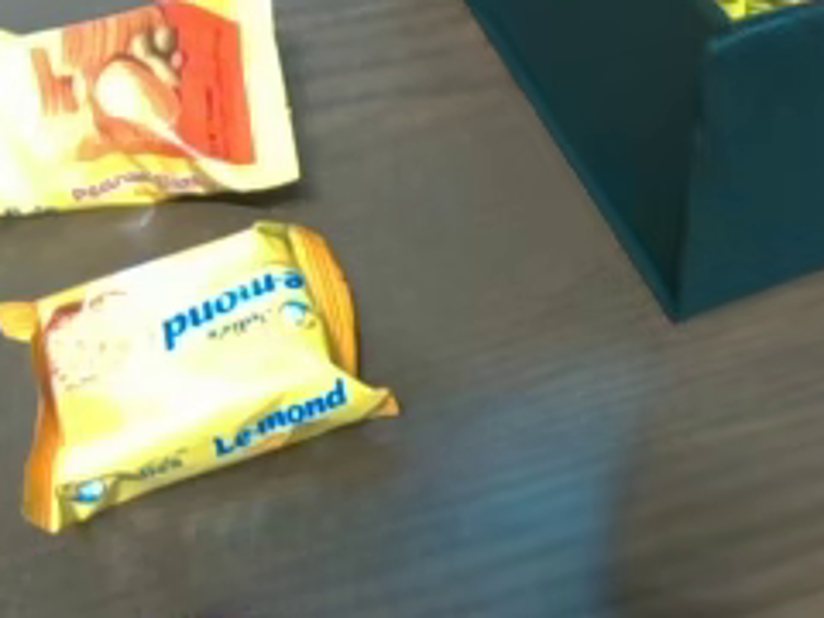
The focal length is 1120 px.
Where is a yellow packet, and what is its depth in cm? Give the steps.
Location: (115, 111)
Opposite edges: (44, 34), (62, 208)
Apparent size = sqrt((62 - 44)^2 + (208 - 34)^2) = 175 px
Actual size: about 4.4 cm
Distance from the camera = focal length * actual size / apparent size = 1120 * 4.4 / 175 = 28.2 cm
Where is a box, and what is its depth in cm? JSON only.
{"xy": [794, 135], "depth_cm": 22.5}
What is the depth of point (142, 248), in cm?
28.9
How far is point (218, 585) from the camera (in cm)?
23.1
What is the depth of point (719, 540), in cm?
22.8
